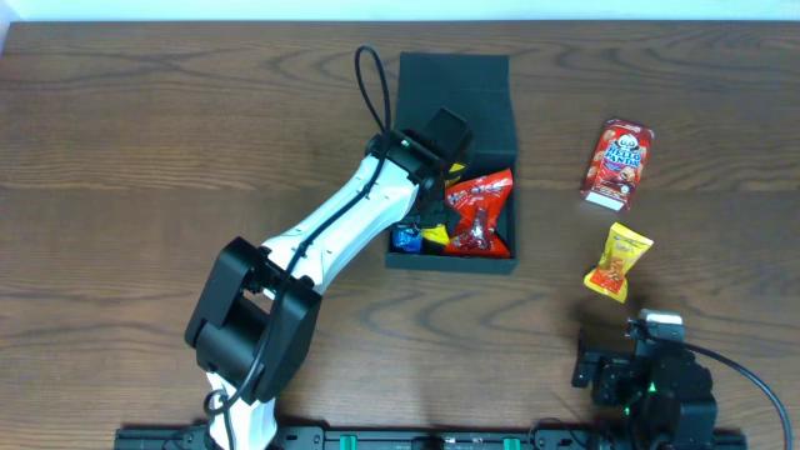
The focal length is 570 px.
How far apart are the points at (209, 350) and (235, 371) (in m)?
0.030
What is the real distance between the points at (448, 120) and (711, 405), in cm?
40.1
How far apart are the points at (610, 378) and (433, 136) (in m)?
0.359
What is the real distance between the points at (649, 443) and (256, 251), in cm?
45.2
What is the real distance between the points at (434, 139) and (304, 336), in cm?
29.4
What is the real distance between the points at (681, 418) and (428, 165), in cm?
34.8
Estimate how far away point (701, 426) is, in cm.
55.0
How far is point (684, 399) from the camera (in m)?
0.544
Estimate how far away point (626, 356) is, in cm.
69.0
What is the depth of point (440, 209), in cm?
78.0
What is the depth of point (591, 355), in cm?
69.7
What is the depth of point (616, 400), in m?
0.702
